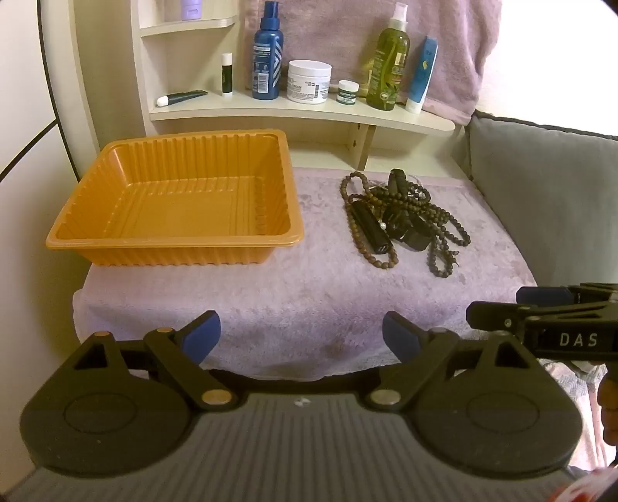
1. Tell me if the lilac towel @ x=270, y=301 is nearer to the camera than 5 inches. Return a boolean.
False
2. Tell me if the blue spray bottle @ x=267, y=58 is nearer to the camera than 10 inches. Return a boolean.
False
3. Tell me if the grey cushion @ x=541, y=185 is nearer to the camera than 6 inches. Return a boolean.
False
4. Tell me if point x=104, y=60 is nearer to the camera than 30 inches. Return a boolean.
True
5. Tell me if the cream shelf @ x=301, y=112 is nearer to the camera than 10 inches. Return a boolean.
False
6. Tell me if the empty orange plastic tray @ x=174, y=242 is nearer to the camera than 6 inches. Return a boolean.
False
